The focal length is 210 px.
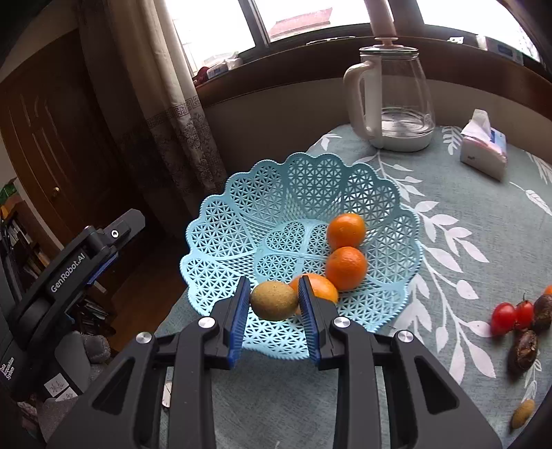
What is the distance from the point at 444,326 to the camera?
0.125 meters

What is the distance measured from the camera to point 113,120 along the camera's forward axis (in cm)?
92.2

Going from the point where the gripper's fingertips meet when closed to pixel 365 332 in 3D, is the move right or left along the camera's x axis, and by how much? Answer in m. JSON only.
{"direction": "right", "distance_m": 0.035}

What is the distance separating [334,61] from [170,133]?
2.526 ft

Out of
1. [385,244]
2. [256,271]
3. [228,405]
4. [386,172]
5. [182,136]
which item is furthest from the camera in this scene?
[182,136]

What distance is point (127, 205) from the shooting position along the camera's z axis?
1342 millimetres

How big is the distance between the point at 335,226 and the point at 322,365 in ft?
0.478

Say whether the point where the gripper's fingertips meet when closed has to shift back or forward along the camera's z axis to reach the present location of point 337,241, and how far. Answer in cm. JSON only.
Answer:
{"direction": "forward", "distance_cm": 6.3}

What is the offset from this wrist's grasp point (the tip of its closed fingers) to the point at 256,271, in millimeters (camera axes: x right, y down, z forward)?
(-20, 10, 94)

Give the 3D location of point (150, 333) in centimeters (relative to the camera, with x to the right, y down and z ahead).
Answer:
(-5.0, 4.2, 6.7)

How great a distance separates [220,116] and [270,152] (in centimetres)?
27.5

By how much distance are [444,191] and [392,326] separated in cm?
20.0

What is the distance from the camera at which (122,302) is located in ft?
4.070

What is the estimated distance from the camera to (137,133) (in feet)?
3.209

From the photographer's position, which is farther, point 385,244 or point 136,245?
point 136,245

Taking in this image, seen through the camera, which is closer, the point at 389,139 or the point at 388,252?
the point at 388,252

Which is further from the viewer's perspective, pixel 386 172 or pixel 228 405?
pixel 386 172

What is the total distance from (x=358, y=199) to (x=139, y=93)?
103.4 cm

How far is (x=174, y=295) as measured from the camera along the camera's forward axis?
1.187 m

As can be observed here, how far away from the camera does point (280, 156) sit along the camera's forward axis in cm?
79.2

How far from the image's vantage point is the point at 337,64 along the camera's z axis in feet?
1.415

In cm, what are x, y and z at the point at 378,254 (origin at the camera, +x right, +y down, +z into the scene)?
(9.9, 2.5, 18.4)

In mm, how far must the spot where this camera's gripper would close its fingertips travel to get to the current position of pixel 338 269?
64

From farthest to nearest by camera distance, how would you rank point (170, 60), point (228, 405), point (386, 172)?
point (170, 60) → point (386, 172) → point (228, 405)

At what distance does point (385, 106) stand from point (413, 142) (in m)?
0.079

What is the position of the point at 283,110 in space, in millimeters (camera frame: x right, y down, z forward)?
(29, -395, 640)

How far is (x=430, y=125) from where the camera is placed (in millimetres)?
274
